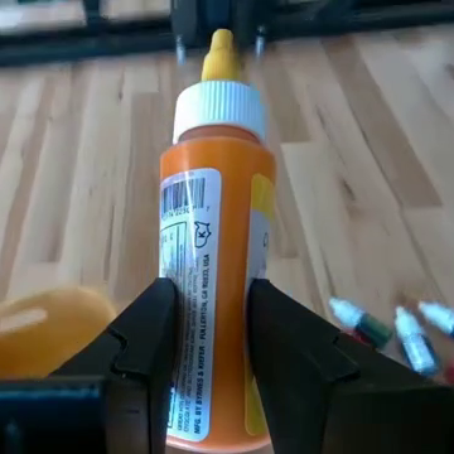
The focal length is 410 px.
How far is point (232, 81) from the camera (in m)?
0.12
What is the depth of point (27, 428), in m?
0.04
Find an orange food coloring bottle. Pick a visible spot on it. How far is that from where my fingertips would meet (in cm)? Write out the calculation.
Where the fingertips would meet: at (219, 302), depth ~ 11.0 cm
Orange food coloring bottle: at (217, 227), depth ~ 10.3 cm
Forward = object depth - fingertip depth = 10.3 - 11.0 = -0.7 cm
Right of the fingertips ~ -0.1 cm
Down from the fingertips ~ -2.0 cm
Straight-line distance = sqrt(forward**2 + right**2 + down**2) = sqrt((-0.7)**2 + (-0.1)**2 + (-2.0)**2) = 2.1 cm
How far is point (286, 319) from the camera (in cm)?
8.2
